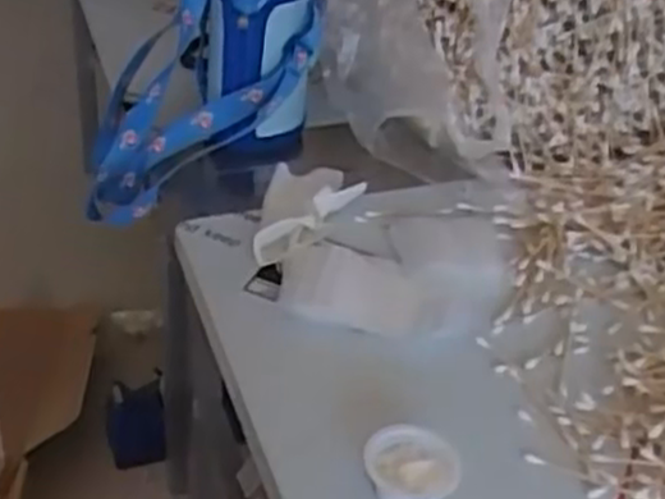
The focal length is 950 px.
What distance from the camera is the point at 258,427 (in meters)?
0.615

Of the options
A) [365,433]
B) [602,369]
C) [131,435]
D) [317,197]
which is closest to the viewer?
[365,433]

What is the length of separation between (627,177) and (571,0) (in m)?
0.157

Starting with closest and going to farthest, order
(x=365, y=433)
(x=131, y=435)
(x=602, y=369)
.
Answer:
(x=365, y=433) < (x=602, y=369) < (x=131, y=435)

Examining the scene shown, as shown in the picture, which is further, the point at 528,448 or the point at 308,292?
the point at 308,292

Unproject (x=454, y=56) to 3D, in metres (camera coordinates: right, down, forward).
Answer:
(0.102, -0.164, 0.822)

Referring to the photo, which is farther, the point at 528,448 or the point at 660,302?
the point at 660,302

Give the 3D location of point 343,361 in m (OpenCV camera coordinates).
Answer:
(0.006, 0.076, 0.665)

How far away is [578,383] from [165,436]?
59.2cm

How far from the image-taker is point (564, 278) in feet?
2.465

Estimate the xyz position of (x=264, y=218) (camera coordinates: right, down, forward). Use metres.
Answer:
(-0.056, -0.025, 0.771)

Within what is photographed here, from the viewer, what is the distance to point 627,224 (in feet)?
2.599

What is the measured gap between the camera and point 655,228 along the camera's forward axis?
79.0 centimetres

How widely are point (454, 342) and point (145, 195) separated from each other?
0.300 metres

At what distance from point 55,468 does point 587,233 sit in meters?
0.670

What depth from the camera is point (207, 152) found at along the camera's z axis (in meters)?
0.842

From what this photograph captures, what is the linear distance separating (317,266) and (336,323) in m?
0.057

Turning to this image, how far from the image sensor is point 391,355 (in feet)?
2.218

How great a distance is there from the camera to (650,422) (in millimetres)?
639

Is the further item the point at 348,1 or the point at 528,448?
the point at 348,1

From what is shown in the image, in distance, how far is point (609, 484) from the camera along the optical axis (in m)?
0.606

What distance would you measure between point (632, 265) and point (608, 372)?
0.125 m

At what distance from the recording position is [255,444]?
1.997 feet
